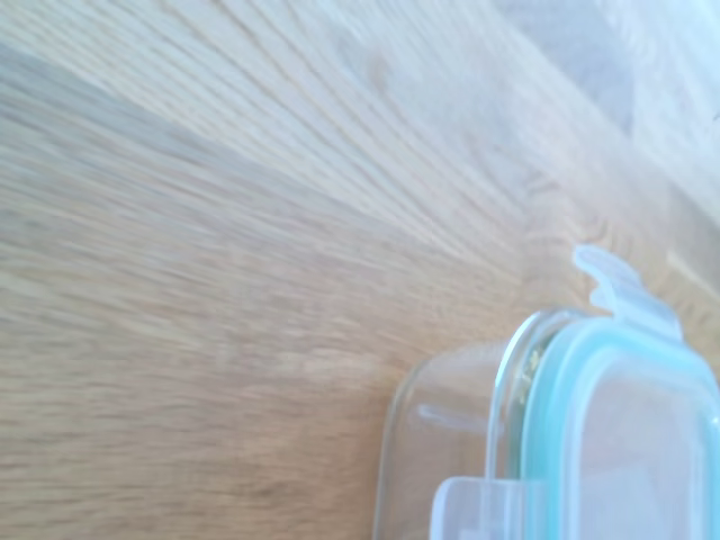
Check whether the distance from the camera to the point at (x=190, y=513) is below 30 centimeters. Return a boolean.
True

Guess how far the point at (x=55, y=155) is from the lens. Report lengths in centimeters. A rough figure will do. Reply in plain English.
Roughly 14 centimeters.

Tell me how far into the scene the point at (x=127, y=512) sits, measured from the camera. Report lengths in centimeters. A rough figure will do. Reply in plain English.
I'd say 14 centimeters.

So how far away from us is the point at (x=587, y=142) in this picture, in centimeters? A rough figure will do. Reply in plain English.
The depth is 32 centimeters.

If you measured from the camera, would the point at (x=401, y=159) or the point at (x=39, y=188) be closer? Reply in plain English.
The point at (x=39, y=188), I think.

